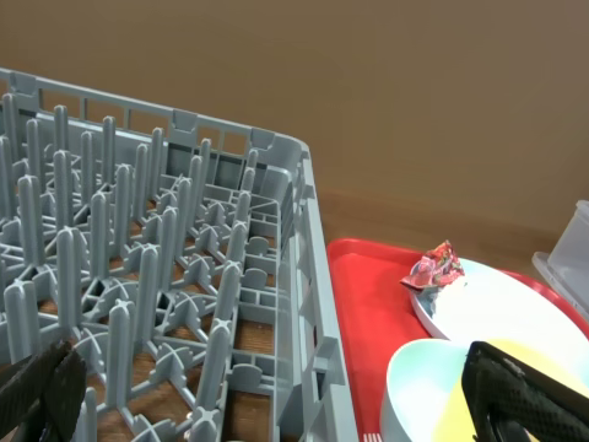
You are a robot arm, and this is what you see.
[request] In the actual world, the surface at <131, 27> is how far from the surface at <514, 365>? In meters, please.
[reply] 0.580 meters
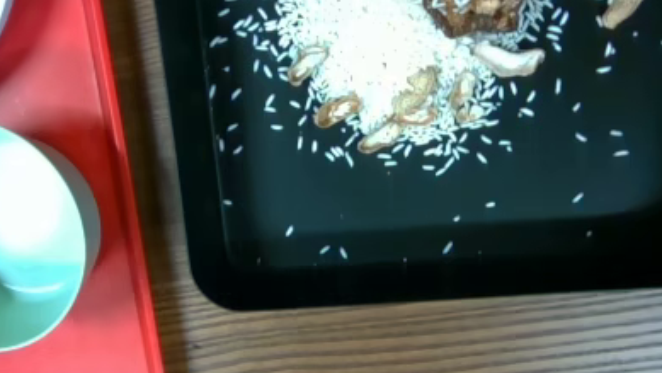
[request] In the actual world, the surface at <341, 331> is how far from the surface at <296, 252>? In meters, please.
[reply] 0.053 meters
